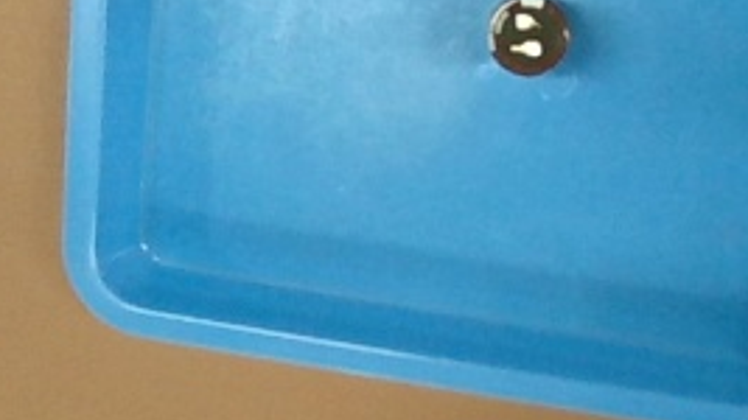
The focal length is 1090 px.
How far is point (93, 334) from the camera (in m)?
0.497
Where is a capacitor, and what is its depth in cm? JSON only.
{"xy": [533, 29], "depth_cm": 40.2}
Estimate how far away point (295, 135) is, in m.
0.465
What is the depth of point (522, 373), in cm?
45.9
